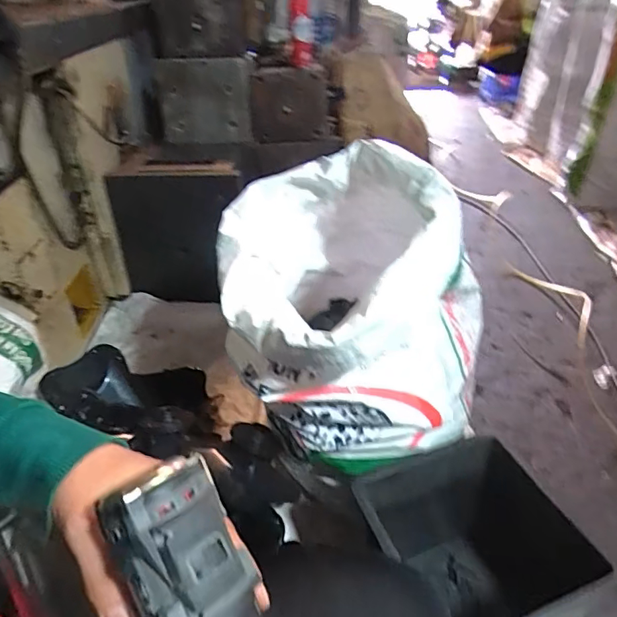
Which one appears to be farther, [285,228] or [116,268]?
[116,268]

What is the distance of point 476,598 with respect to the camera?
79.7 cm

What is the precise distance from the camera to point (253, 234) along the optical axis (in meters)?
0.760

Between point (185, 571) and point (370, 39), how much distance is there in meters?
2.727

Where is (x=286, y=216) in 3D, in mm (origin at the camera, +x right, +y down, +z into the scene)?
(-39, -159, 839)

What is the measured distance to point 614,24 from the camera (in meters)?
1.883

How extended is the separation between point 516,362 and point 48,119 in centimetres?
131.1

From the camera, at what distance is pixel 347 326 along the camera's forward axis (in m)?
0.528

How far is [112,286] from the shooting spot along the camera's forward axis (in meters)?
1.409

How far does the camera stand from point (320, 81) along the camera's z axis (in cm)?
154.0

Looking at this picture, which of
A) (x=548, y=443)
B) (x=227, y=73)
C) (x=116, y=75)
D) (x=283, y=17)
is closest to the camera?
(x=548, y=443)

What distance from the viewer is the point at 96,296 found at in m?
1.405

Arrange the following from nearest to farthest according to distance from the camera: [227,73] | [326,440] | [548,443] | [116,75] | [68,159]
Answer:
[326,440] → [548,443] → [68,159] → [227,73] → [116,75]

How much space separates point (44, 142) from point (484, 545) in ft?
4.122

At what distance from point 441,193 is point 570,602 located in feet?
1.637

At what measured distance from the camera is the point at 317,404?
0.711m

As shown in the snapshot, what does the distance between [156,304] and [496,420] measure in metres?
0.986

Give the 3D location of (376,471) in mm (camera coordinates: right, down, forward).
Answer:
(103, 249, 736)

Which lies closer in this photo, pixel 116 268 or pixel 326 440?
pixel 326 440

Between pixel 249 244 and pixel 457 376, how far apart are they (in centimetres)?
38.2

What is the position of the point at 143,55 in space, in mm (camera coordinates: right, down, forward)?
(-517, -793, 1518)

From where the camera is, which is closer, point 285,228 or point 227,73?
point 285,228

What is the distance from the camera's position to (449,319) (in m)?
0.728
